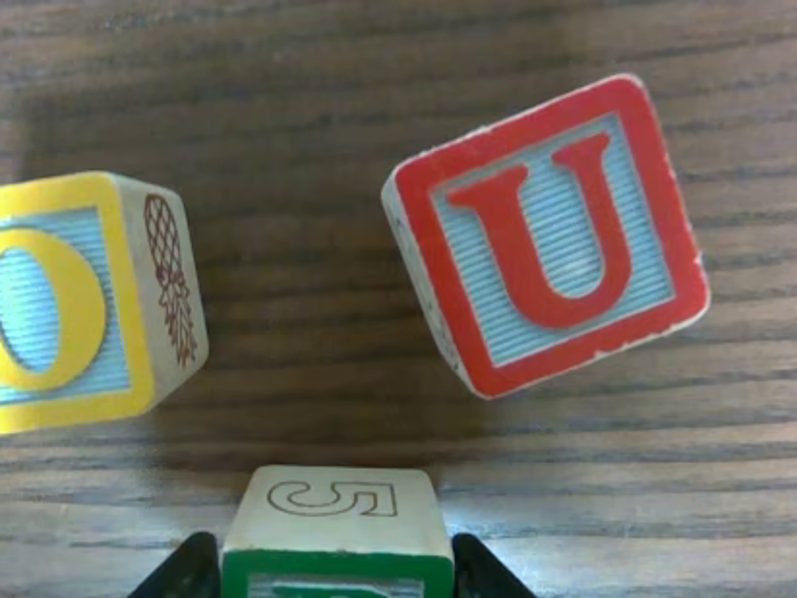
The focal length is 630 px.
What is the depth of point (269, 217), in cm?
10.2
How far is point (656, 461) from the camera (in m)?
0.106
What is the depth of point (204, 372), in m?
0.107
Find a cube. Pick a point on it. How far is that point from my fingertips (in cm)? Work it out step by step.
Where the fingertips would meet: pixel (320, 569), depth ≈ 9.5 cm
Cube: pixel (43, 268), depth ≈ 7.4 cm
Forward = object depth − fingertip depth = 7.4 − 9.5 = -2.1 cm
Right of the fingertips ≈ -3.3 cm
Down from the fingertips ≈ -4.3 cm
Straight-line distance = √(forward² + right² + down²) = √((-2.1)² + (-3.3)² + (-4.3)²) = 5.8 cm
